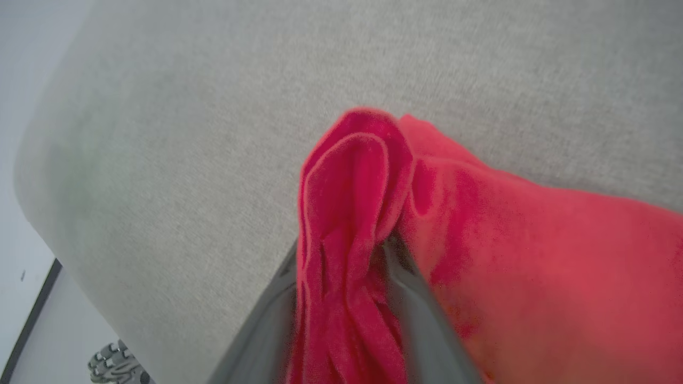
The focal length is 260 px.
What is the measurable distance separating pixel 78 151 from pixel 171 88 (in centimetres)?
15.9

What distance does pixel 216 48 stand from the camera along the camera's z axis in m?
0.233

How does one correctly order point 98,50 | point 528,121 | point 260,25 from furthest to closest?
point 98,50
point 260,25
point 528,121

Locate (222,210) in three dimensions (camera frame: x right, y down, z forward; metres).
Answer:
(-0.086, 0.015, 0.187)

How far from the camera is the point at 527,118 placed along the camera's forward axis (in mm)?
136

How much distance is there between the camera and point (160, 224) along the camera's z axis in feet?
0.691

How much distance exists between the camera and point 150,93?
25.1cm

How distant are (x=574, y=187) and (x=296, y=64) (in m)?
0.187

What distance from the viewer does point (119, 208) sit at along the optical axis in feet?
0.775

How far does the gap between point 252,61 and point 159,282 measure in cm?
19.3

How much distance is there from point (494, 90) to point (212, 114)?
202 mm

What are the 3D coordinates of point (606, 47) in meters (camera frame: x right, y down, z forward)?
(0.142, -0.077, 0.134)

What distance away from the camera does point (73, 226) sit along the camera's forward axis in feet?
0.892

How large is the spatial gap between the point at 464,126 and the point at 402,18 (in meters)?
0.093

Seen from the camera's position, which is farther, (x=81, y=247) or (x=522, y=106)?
(x=81, y=247)

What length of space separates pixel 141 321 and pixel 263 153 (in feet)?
0.579

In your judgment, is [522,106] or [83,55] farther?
[83,55]

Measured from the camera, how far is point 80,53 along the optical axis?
37.2cm

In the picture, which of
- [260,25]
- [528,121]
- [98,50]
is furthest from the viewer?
[98,50]

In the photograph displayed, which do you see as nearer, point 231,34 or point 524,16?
point 524,16

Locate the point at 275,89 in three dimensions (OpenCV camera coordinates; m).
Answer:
(-0.050, -0.076, 0.196)

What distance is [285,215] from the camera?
6.63 inches

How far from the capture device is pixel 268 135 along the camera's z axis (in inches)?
7.36
